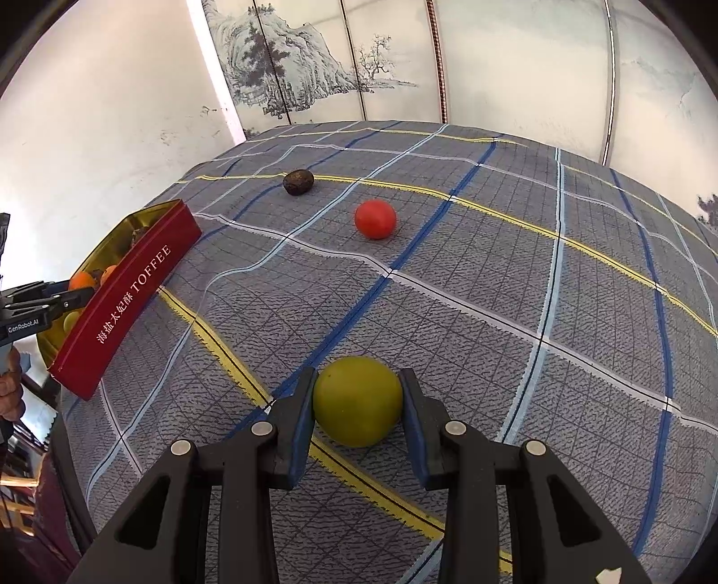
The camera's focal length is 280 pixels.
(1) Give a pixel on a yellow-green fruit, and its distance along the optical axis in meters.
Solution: x=356, y=406, 0.091 m
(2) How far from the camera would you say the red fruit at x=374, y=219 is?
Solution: About 0.193 m.
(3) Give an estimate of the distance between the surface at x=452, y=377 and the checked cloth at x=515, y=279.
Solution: About 0.083 m.
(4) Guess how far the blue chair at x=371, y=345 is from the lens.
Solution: Can't see any blue chair.
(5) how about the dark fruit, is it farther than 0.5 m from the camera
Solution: No.
